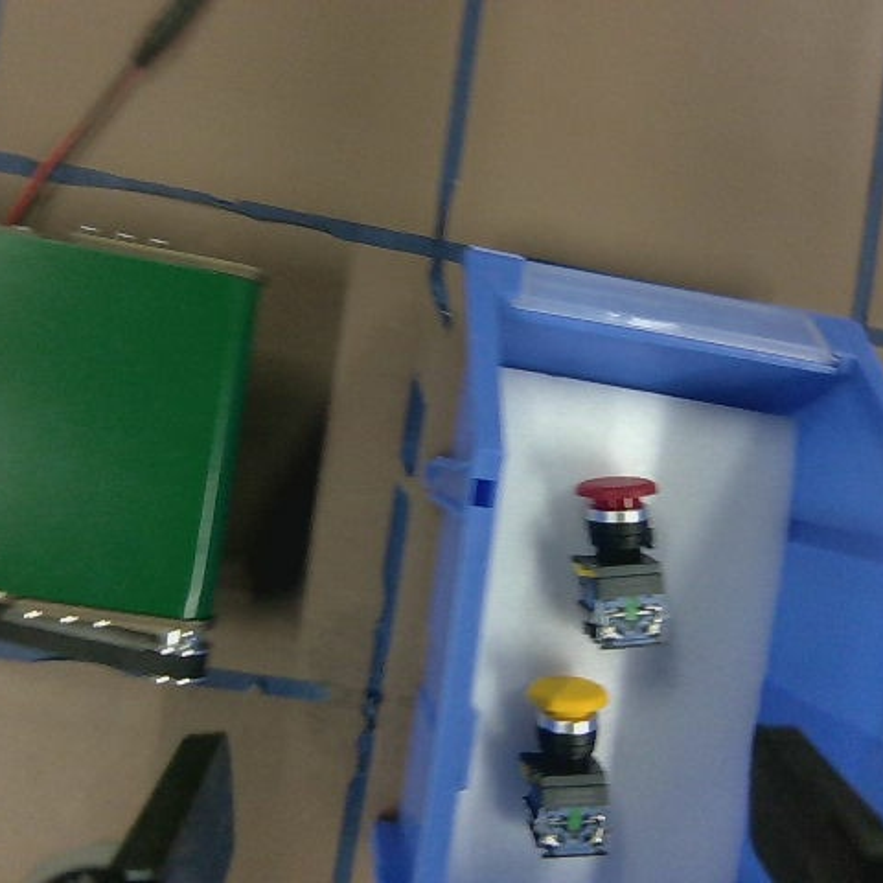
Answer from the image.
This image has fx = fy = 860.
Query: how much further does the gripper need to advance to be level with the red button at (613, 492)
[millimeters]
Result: 240 millimeters in the pointing direction.
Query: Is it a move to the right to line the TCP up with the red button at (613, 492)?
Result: Yes.
